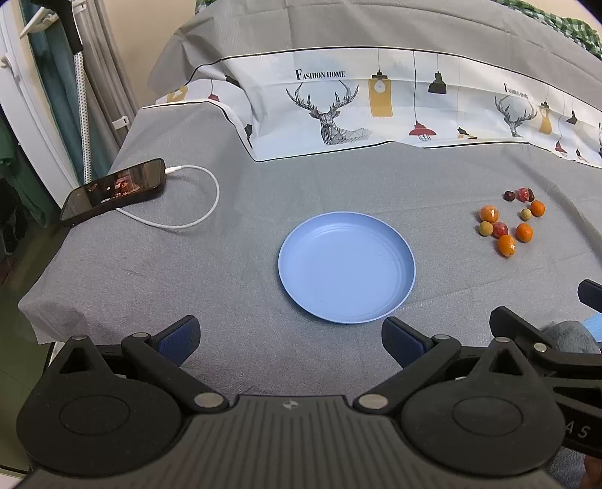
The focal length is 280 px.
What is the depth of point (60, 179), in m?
0.720
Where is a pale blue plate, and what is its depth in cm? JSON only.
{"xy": [345, 267], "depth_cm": 40.2}
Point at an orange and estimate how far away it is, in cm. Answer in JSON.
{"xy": [523, 231], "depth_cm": 38.8}
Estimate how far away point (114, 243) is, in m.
0.266
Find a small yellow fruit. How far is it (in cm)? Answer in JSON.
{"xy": [485, 228], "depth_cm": 41.0}
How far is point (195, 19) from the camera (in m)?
0.494
